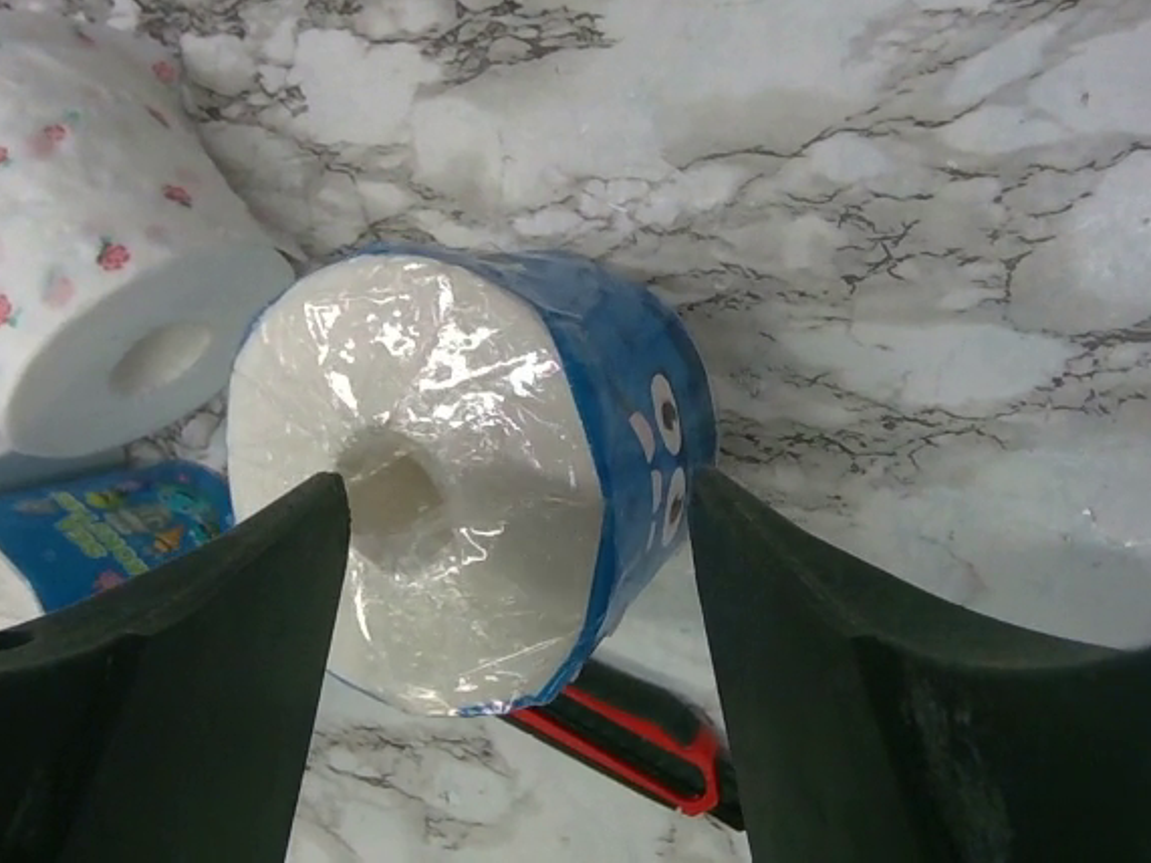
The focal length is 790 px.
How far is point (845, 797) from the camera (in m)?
0.07
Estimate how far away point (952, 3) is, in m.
0.21
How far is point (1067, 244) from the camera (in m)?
0.21
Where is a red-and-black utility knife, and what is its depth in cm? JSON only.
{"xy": [619, 722], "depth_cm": 26.5}
